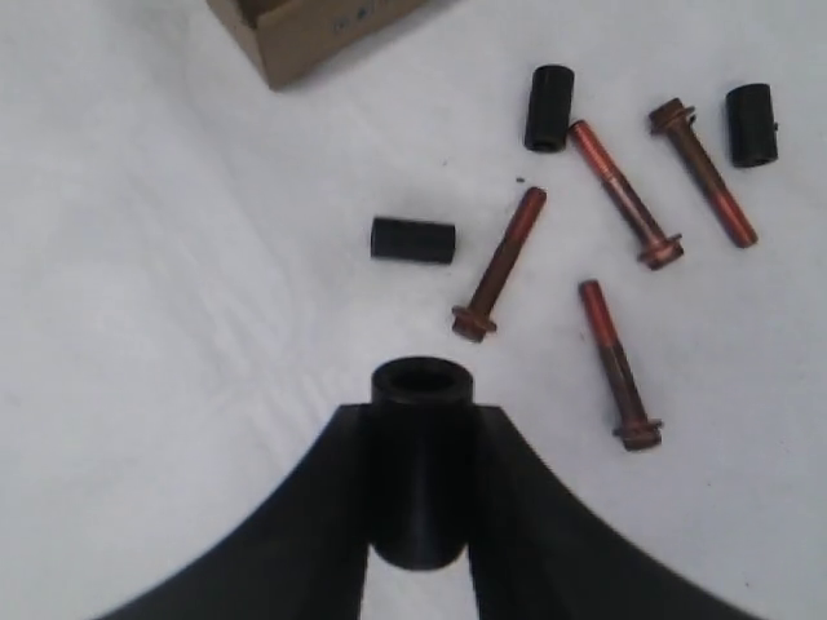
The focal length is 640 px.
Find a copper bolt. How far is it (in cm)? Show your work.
Position in the image: (472, 323)
Edges: (464, 336), (537, 219)
Size in the image = √((537 - 464)² + (336 - 219)²) = 138 px
True size ≈ 5.9 cm
Distance from the camera = focal length × true size / size in the image = 640 × 5.9 / 138 = 27.4 cm
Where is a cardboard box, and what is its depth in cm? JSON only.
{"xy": [286, 35], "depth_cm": 23.4}
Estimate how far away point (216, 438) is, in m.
0.253
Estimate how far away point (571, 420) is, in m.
0.269
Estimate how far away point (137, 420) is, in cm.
25.1
